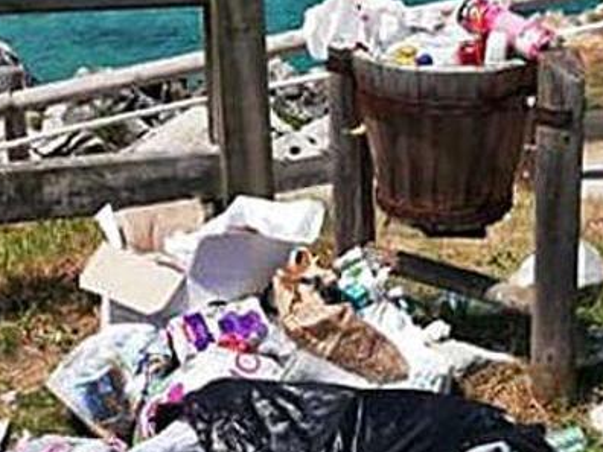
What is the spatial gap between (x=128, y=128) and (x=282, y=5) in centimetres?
1314

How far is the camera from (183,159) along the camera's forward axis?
5.29m

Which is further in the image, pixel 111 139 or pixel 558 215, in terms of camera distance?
pixel 111 139

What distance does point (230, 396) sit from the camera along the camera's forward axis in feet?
13.9

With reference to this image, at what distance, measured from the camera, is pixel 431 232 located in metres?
4.86

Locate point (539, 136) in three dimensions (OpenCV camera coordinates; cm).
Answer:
(66, -25, 457)

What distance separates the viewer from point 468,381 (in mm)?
4884

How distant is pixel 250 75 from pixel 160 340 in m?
0.91

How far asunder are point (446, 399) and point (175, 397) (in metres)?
0.73

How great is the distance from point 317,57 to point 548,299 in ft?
3.61

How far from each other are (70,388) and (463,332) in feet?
4.29

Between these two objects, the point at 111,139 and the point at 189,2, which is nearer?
the point at 189,2

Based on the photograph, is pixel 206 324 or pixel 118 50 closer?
pixel 206 324

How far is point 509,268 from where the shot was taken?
6.13 m

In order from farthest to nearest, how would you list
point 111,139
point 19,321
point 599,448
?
point 111,139, point 19,321, point 599,448

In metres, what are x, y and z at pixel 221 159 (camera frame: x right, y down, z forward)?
(-0.25, -0.21, 5.26)

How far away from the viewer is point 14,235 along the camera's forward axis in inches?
241

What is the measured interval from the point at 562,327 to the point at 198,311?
1.05 meters

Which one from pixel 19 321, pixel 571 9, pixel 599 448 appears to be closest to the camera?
pixel 599 448

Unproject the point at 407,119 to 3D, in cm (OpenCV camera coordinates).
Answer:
(30, -30, 465)

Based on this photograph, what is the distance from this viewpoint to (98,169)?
17.1ft

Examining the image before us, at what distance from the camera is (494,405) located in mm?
4721

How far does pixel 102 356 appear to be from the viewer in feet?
15.7
